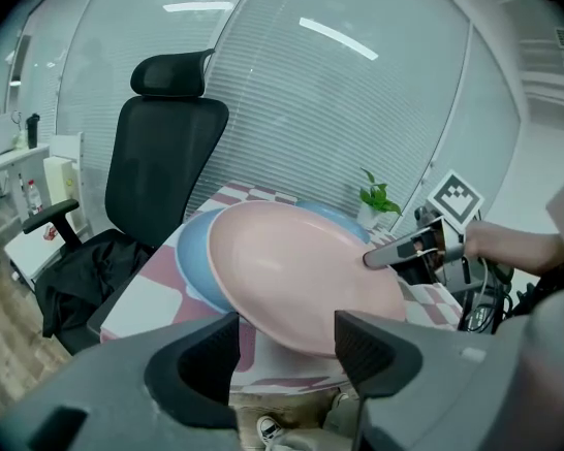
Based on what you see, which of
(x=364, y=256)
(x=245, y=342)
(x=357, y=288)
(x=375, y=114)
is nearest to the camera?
(x=245, y=342)

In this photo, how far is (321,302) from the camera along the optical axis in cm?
17.0

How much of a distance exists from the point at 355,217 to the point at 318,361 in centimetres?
73.0

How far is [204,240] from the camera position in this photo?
0.198 m

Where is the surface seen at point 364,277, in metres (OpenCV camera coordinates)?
(0.120, 0.075, 0.203)

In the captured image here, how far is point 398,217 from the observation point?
29.07 inches

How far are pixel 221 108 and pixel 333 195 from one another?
0.549 metres

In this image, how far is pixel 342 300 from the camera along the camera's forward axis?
0.576 feet

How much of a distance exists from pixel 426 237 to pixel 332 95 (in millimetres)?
615

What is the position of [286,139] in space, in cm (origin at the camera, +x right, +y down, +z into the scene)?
(1.6, -34.0, 57.9)

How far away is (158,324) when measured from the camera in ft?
0.370

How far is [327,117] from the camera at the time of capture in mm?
537

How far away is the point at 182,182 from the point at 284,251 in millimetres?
398

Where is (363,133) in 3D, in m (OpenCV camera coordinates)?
(0.335, -0.394, 0.564)

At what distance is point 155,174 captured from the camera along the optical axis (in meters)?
0.417

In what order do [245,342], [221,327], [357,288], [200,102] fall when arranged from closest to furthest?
[221,327], [245,342], [357,288], [200,102]

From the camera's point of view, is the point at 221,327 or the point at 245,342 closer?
the point at 221,327

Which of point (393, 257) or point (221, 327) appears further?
point (393, 257)

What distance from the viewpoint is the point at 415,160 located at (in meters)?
0.603

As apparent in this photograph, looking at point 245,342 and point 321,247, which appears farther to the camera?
point 321,247

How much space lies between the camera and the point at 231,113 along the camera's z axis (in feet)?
1.707

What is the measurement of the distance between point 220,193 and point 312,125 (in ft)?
1.427

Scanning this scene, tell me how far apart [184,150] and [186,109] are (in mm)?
131
